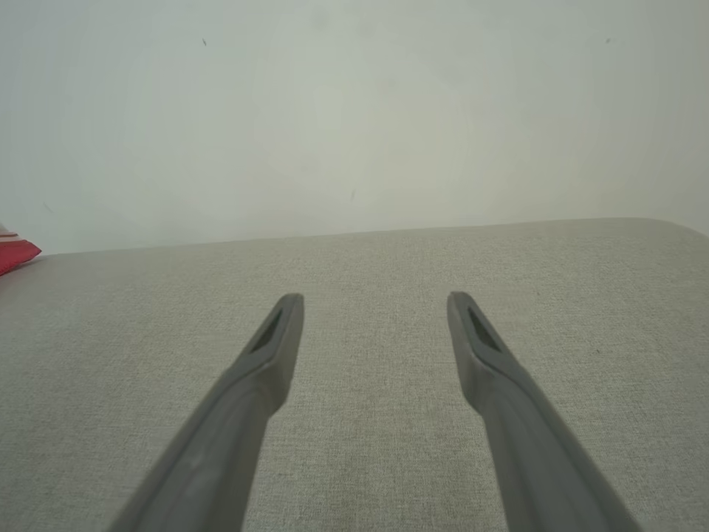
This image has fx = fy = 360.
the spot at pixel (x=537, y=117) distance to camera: 19.7in
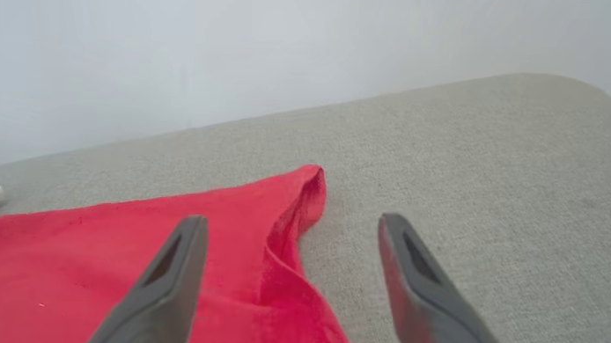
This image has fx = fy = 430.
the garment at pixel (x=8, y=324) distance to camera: 9.6in
